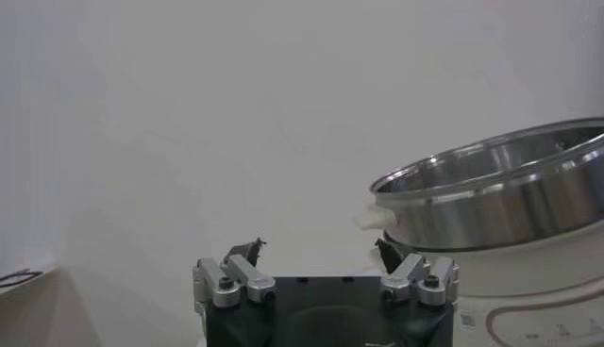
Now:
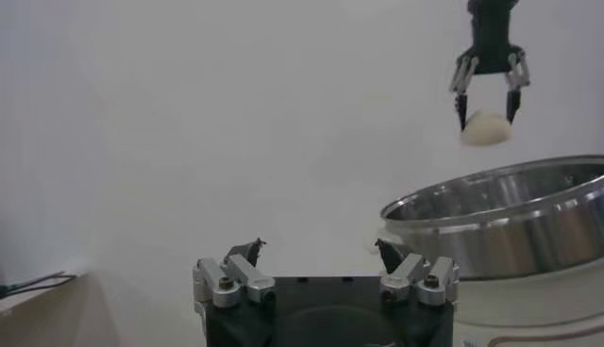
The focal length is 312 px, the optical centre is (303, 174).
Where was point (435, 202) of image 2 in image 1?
[426, 175]
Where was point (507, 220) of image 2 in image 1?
[502, 185]
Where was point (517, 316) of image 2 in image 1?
[514, 285]
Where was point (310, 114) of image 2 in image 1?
[290, 90]
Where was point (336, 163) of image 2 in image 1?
[320, 141]
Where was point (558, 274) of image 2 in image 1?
[555, 240]
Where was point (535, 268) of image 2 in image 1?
[532, 234]
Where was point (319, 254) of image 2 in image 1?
[305, 236]
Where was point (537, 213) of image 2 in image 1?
[533, 177]
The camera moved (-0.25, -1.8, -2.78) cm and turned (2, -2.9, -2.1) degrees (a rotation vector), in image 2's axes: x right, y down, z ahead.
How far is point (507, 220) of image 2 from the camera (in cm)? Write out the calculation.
Match in image 1: (502, 185)
Lens distortion: small
Corrected for the turn = (502, 185) rotated by (-2, 2.9, 2.1) degrees = (525, 204)
Parallax in x = 525 - 507 = 18 px
Pixels from centre = 525 - 303 = 222 px
Depth = (focal length * move right - pixels from centre * move ahead) / parallax = (312 * (-0.25) - 222 * (-2.78)) / 18 = (-78 - (-617.16)) / 18 = 539.16 / 18 = 30.0 cm
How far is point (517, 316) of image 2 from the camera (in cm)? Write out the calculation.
Match in image 1: (514, 285)
Lens distortion: small
Corrected for the turn = (514, 285) rotated by (-2, 2.9, 2.1) degrees = (536, 310)
Parallax in x = 536 - 517 = 19 px
Pixels from centre = 536 - 303 = 233 px
Depth = (focal length * move right - pixels from centre * move ahead) / parallax = (312 * (-0.25) - 233 * (-2.78)) / 19 = (-78 - (-647.74)) / 19 = 569.74 / 19 = 30.0 cm
